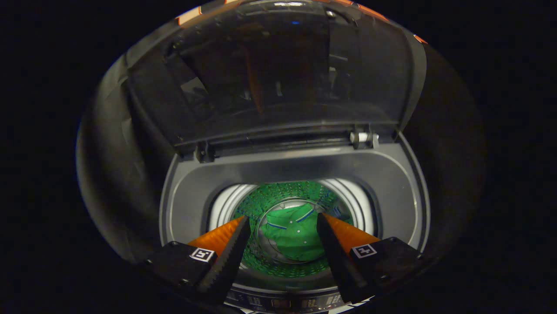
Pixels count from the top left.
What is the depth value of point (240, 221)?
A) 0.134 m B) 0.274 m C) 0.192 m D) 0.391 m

A

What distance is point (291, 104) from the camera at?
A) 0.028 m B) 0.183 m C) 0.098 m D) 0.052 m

B

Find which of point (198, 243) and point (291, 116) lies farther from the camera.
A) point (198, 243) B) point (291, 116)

B

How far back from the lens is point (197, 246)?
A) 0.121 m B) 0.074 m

B

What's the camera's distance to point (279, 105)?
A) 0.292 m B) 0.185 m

B

